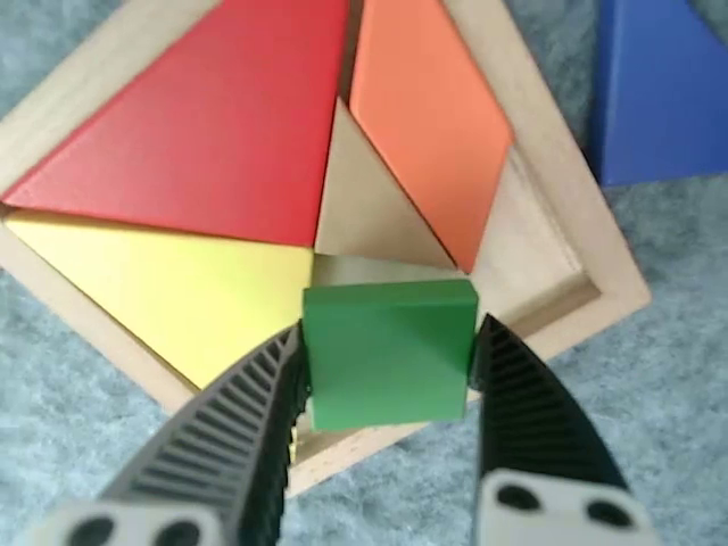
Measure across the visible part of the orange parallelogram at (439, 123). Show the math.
Physical size ~ 2.5 cm
Edges: (381, 156), (492, 95)
Size in pixels = sqrt((492 - 381)**2 + (156 - 95)**2) = 127 px
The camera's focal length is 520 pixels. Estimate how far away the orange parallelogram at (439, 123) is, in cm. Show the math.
Depth = focal length * physical size / size in pixels = 520 * 2.5 / 127 = 10.2 cm
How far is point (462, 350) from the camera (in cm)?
11.1
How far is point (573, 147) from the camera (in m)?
0.11
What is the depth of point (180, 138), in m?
0.10
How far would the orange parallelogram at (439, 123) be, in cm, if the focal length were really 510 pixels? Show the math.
Depth = focal length * physical size / size in pixels = 510 * 2.5 / 127 = 10.0 cm
